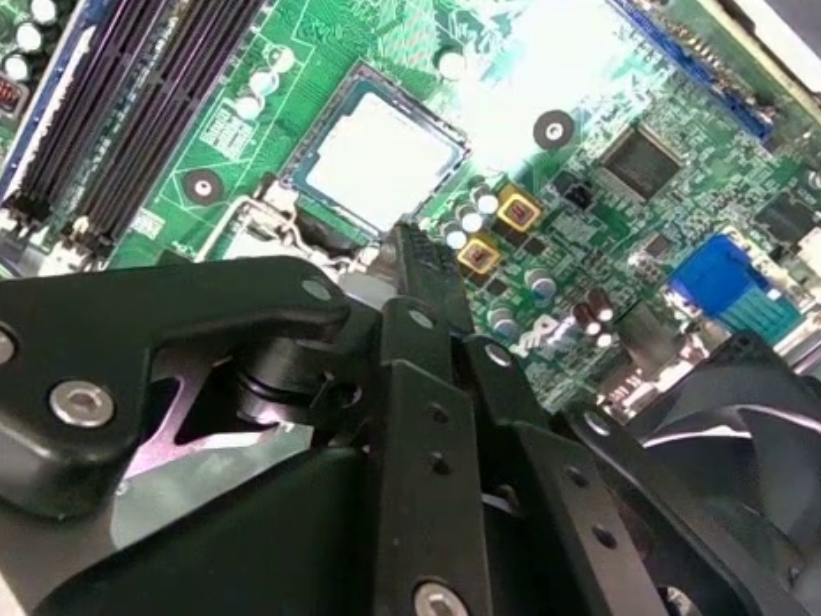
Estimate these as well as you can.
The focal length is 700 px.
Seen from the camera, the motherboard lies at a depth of 21.3 cm.
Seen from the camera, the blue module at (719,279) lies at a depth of 21.7 cm.
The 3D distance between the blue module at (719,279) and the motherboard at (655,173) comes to 3.9 cm.
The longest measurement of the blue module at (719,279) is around 3.7 cm.
